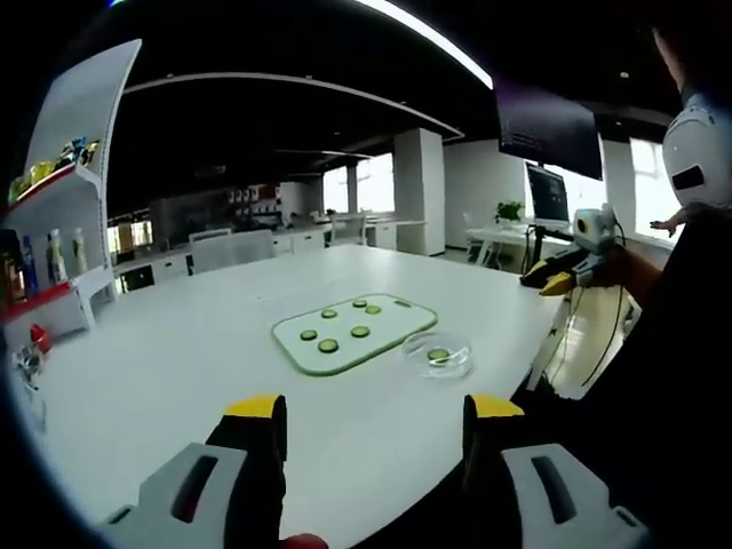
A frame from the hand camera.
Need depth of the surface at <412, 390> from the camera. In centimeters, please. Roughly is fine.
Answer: 28
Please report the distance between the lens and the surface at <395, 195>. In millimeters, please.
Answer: 4983
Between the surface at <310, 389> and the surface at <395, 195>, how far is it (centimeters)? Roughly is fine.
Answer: 512
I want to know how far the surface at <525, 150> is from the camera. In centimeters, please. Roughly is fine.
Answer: 67
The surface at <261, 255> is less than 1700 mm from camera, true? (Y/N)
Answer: Y.
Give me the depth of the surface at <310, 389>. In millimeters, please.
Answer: 280
